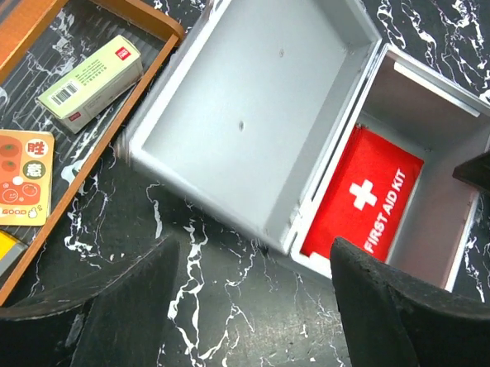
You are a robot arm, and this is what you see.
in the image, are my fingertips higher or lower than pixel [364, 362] Higher.
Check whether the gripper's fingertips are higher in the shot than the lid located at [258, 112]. No.
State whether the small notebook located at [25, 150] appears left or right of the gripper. Left.
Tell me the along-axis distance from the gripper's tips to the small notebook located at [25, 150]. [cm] 18.8 cm.
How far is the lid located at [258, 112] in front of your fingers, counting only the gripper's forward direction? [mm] 164 mm.
